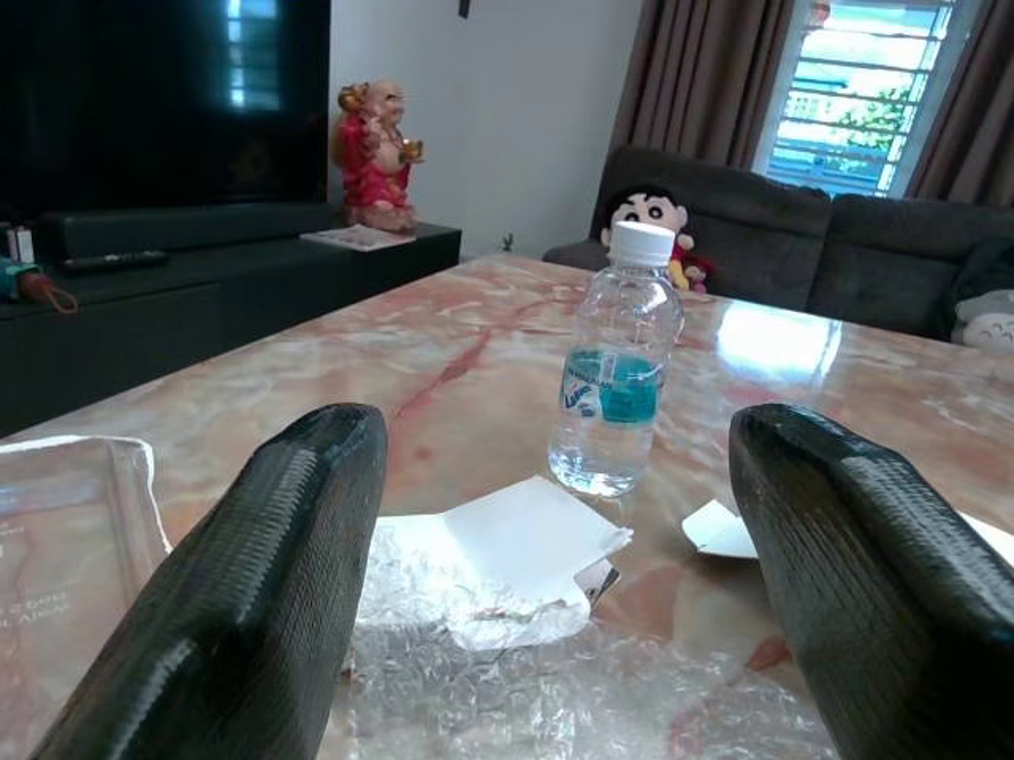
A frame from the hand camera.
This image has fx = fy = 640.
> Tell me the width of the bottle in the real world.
4.6 centimeters.
